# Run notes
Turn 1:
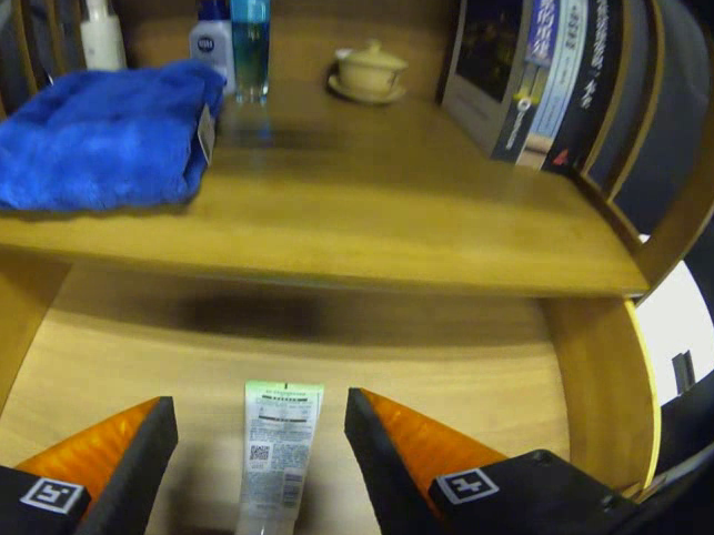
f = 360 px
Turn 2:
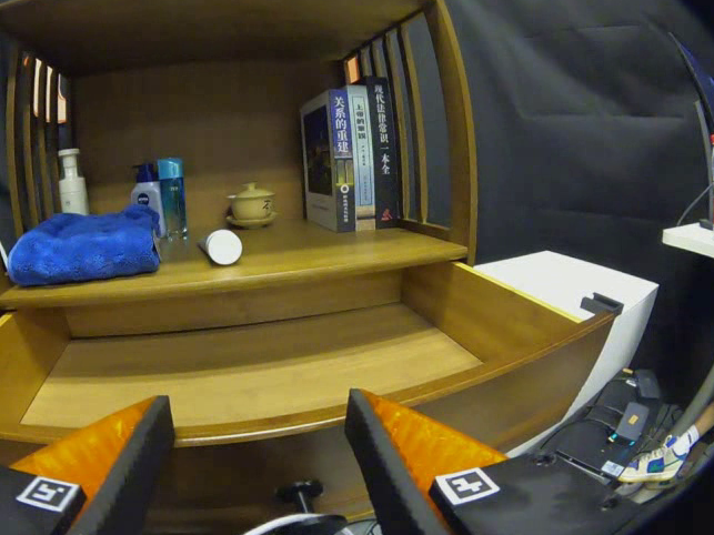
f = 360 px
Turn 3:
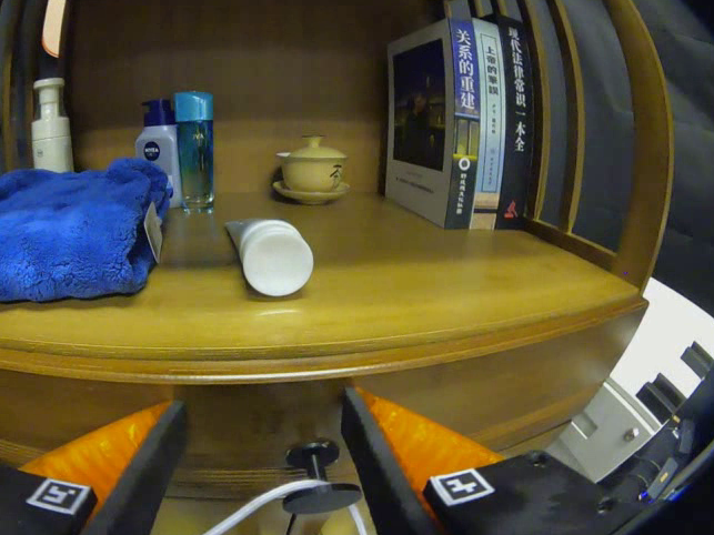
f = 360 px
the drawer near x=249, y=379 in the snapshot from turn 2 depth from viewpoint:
35.7 cm.
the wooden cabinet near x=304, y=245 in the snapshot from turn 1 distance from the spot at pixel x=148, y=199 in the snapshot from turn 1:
10.1 cm.
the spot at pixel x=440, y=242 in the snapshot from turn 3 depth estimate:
31.4 cm.
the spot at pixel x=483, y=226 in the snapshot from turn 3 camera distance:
36.8 cm.
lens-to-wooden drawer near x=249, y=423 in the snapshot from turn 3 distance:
14.5 cm.
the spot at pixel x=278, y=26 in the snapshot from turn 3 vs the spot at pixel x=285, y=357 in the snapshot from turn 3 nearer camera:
The spot at pixel x=285, y=357 in the snapshot from turn 3.
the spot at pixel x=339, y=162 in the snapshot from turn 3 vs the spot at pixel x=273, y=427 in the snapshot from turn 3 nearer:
The spot at pixel x=273, y=427 in the snapshot from turn 3.
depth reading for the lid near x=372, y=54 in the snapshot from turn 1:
33.4 cm.
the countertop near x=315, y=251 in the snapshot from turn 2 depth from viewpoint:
43.9 cm.
